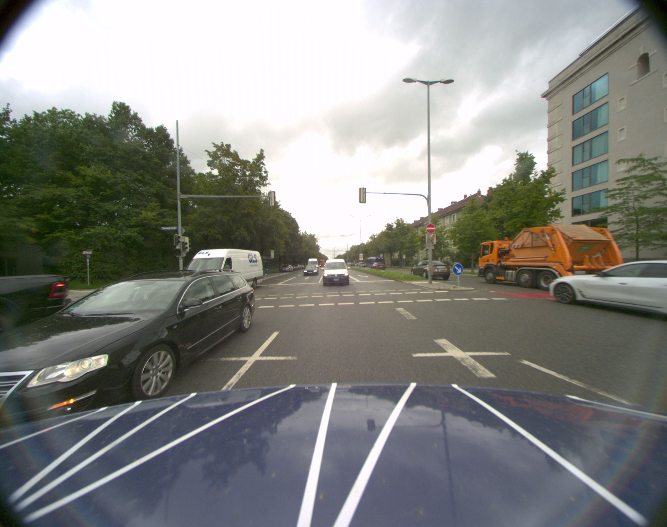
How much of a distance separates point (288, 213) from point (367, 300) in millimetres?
52741

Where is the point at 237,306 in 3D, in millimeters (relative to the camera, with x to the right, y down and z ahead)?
(-2103, 860, 5056)

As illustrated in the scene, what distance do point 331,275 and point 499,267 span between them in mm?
10606

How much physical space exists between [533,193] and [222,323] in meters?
23.3

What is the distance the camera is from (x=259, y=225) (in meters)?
26.9

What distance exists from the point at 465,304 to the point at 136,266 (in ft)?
78.2

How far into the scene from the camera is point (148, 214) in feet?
59.6

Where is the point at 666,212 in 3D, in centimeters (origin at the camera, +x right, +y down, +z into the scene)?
(2399, -390, 1696)

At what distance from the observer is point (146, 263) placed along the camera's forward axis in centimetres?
2061

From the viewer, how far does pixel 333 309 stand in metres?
8.26

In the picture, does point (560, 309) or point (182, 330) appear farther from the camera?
point (560, 309)

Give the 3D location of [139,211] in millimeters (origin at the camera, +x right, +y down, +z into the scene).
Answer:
(-15789, -4442, 18911)

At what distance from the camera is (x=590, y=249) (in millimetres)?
10294

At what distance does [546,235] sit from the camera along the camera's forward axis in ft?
39.5

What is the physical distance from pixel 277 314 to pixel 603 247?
14.1 m

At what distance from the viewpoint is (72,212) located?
17.3 meters

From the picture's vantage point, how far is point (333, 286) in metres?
16.0

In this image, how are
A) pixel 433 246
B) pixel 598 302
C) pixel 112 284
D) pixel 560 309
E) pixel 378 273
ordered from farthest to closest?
pixel 433 246
pixel 378 273
pixel 112 284
pixel 560 309
pixel 598 302

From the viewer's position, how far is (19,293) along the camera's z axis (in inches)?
196

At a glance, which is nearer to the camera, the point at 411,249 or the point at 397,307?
the point at 397,307

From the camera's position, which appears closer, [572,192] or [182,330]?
[182,330]

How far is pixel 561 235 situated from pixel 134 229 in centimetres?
2723

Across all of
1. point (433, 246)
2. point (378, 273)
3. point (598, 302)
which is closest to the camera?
point (598, 302)
